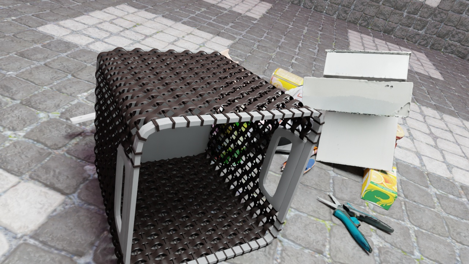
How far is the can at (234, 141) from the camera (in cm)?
67.5
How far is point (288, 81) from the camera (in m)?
1.010
